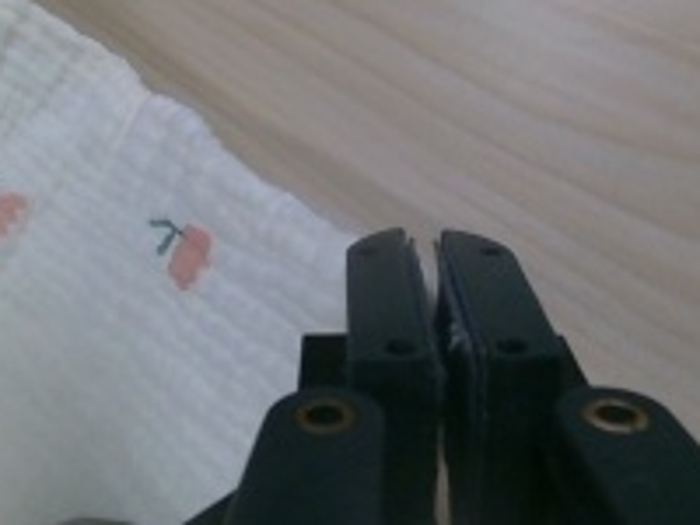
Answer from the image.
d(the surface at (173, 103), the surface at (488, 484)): 16.8 cm.
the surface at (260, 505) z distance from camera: 5.8 cm.
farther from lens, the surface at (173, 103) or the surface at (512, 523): The surface at (173, 103).
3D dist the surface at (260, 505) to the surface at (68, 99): 19.6 cm.
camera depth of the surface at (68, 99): 22.6 cm.
